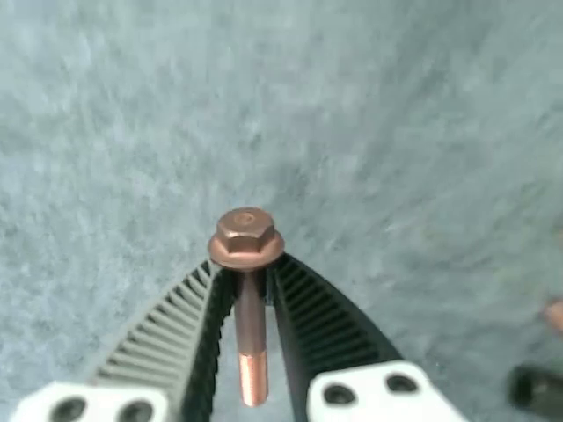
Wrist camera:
Of the point at x=281, y=309 and the point at x=353, y=69, the more remote from the camera is the point at x=353, y=69.
From the viewpoint of this photo, the point at x=219, y=124 is 14 cm away.
The estimated distance from the point at x=353, y=69 to the point at x=109, y=306 is 13 cm.
distance from the point at x=281, y=309 to the point at x=553, y=136 is roughly 11 cm
The camera depth at the point at x=109, y=306 is 15 cm.
Looking through the camera, the point at x=545, y=396 is about 15 cm away.
